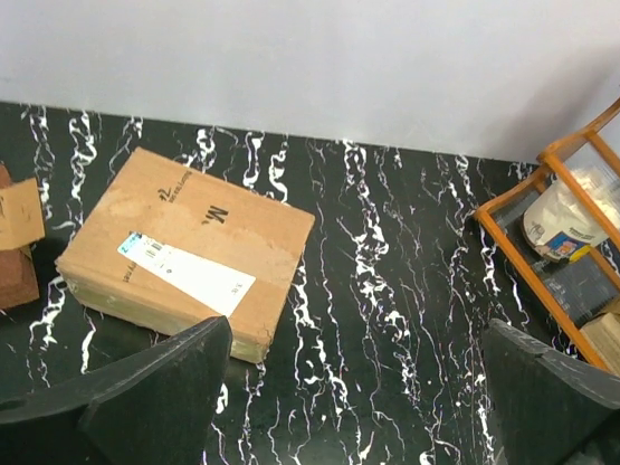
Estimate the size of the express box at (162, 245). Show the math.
True size ≈ 21.3 cm
Edge pixels: (88, 217), (286, 293)
Size in pixels = √((286 - 88)² + (293 - 217)²) = 212 px
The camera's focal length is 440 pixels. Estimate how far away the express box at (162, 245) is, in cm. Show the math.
Distance from the camera = focal length · true size / size in pixels = 440 · 21.3 / 212 = 44.2 cm
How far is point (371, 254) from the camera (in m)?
0.654
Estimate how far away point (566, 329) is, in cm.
68.4
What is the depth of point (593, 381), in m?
0.091
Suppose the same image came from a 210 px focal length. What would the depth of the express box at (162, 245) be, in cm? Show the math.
Distance from the camera = focal length · true size / size in pixels = 210 · 21.3 / 212 = 21.1 cm
